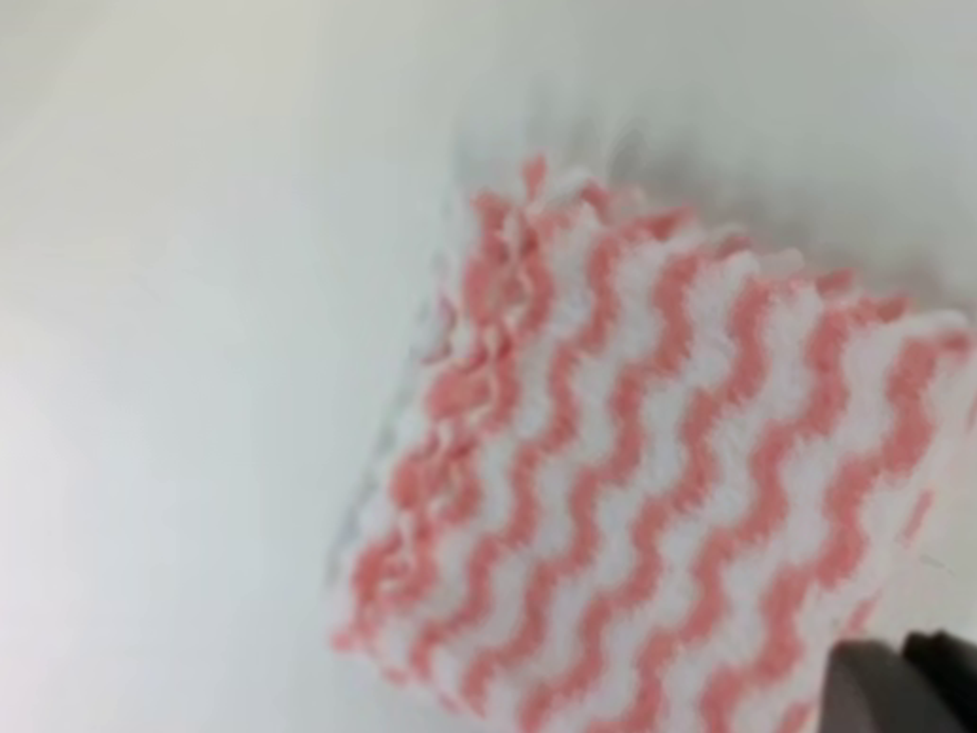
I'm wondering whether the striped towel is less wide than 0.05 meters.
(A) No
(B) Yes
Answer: (A)
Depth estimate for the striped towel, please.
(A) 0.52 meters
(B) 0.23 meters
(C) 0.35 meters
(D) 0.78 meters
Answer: (B)
